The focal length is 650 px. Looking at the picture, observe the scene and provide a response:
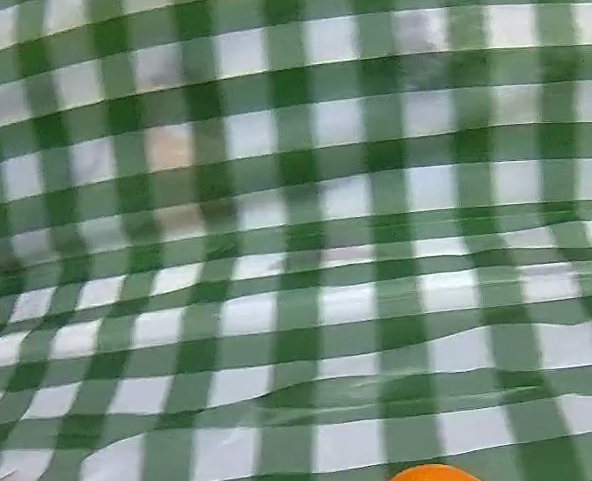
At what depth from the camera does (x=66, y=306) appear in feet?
1.543

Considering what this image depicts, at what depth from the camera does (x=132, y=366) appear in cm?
39.2

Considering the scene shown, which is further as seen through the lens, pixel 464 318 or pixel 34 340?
pixel 34 340

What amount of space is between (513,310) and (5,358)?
1.108ft

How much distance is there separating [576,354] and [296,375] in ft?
0.506

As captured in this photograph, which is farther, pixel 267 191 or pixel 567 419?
pixel 267 191

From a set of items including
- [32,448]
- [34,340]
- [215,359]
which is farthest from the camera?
[34,340]

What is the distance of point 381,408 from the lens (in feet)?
1.051

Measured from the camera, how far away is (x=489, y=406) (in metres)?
0.306

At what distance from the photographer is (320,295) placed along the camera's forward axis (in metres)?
0.407

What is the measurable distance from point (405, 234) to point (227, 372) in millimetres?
169

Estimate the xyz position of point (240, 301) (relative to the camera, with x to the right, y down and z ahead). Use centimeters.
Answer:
(-3.5, 3.8, 41.6)

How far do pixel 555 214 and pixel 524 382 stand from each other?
0.586 ft

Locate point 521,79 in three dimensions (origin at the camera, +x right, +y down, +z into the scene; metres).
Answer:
(0.150, -0.116, 0.430)

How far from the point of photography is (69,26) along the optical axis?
1.444 ft

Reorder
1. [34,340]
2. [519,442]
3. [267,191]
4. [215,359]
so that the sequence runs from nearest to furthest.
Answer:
[519,442], [215,359], [34,340], [267,191]

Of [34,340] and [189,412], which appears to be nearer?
[189,412]

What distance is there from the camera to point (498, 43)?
42.6cm

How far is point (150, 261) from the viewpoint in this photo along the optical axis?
1.607ft

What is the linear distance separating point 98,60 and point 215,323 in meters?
0.211

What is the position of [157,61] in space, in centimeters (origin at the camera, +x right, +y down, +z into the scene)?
(-10.1, -12.8, 45.1)

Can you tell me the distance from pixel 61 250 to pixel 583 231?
38.9 centimetres

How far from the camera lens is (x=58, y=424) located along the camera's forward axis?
35.4 cm
